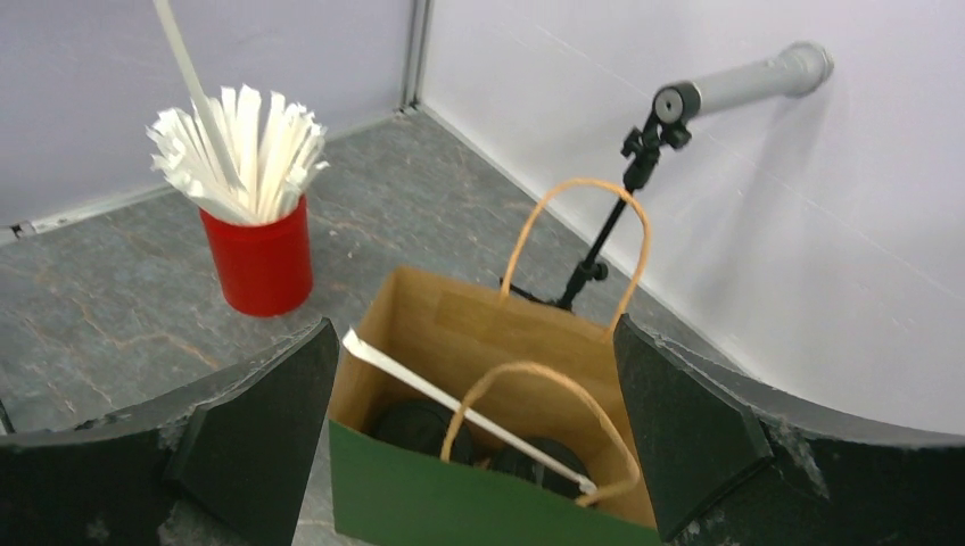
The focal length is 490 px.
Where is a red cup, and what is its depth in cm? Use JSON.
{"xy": [260, 253], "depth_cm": 50.6}
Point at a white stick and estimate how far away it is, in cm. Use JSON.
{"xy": [363, 352], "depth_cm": 28.0}
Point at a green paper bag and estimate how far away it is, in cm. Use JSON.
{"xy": [447, 324], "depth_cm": 35.5}
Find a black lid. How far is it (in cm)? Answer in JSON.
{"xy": [410, 427], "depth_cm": 40.3}
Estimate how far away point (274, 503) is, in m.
0.105
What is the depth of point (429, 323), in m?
0.357
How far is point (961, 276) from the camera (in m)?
0.498
